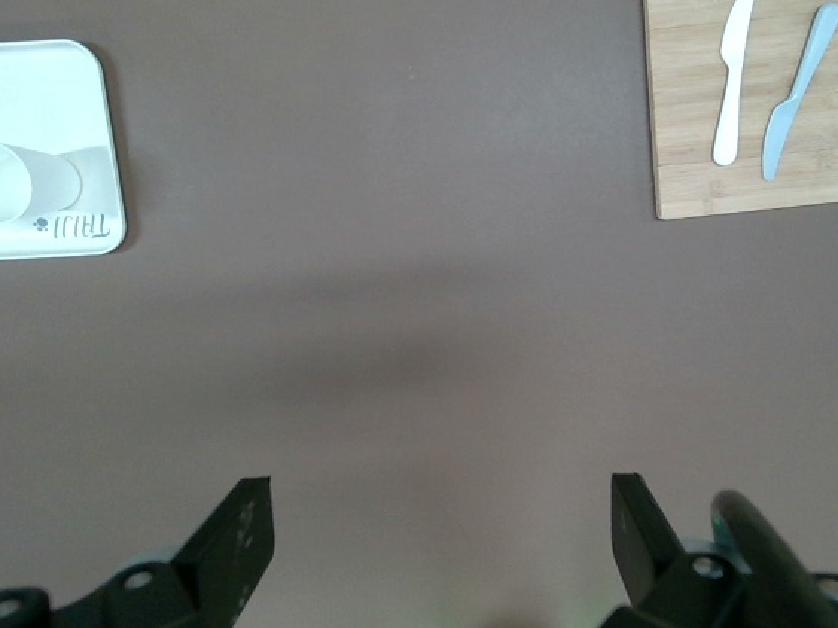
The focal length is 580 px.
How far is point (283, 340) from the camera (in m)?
0.634
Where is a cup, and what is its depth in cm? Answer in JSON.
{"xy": [40, 183], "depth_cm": 59.5}
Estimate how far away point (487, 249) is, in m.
0.613
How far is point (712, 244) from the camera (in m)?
0.607
